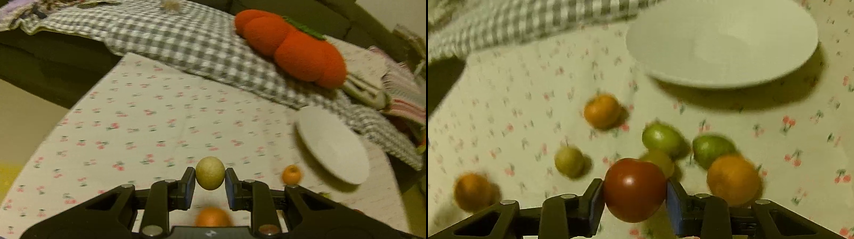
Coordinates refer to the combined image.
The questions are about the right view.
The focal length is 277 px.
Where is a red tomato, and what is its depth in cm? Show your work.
Pixel: (634, 190)
Opposite edges: (633, 222), (636, 158)
Span in the image = √((636 − 633)² + (222 − 158)²) = 64 px
Physical span ≈ 3.2 cm
Distance = focal length × physical span / span in the image = 277 × 3.2 / 64 = 13.9 cm
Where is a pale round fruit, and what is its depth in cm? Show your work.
Pixel: (570, 161)
Opposite edges: (556, 153), (583, 168)
Span in the image = √((583 − 556)² + (168 − 153)²) = 31 px
Physical span ≈ 2.7 cm
Distance = focal length × physical span / span in the image = 277 × 2.7 / 31 = 24.1 cm
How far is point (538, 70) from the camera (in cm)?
39.3
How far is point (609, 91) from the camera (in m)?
0.308
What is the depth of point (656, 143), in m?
0.220
